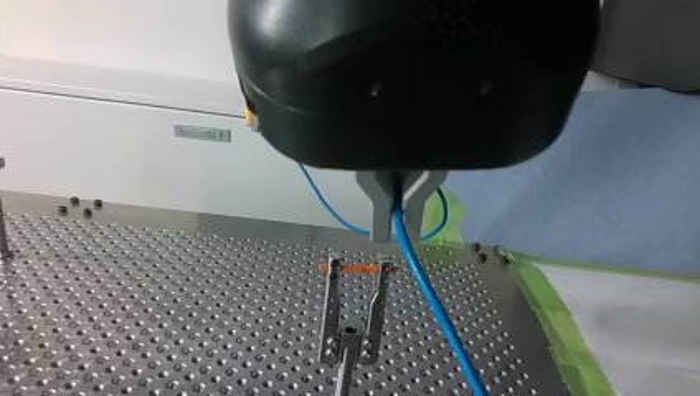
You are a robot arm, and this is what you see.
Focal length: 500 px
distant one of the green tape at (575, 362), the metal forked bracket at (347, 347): the green tape
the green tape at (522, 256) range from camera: 686 mm
